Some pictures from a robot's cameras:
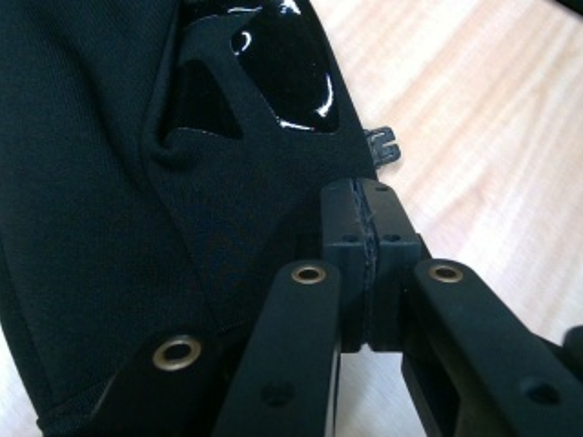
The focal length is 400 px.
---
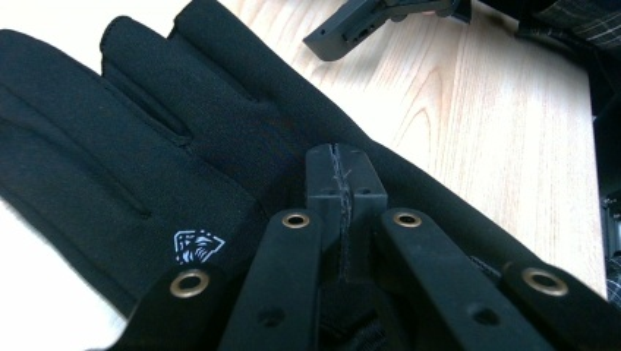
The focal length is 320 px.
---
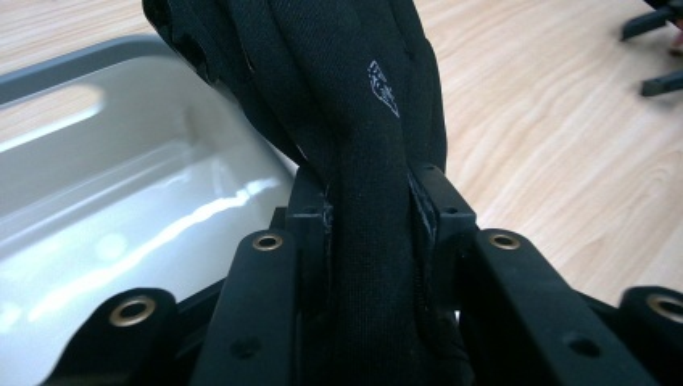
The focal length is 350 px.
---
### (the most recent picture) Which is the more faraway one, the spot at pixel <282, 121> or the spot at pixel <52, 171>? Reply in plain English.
Comparing how far the spot at pixel <282, 121> and the spot at pixel <52, 171> are from the camera, the farther is the spot at pixel <52, 171>.

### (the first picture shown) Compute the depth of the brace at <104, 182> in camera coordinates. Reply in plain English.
The brace at <104, 182> appears at a camera distance of 9.9 cm.

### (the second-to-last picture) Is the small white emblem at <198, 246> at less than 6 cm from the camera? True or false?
False

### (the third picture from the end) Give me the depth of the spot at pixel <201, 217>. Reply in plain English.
The spot at pixel <201, 217> sits 10.0 cm from the camera.

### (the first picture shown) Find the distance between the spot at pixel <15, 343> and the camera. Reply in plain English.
The spot at pixel <15, 343> sits 8.8 cm from the camera.

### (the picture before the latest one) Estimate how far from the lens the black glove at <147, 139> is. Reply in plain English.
From the lens, the black glove at <147, 139> is about 13.9 cm away.

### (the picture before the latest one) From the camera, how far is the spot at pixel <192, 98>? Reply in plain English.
The spot at pixel <192, 98> appears at a camera distance of 15.0 cm.

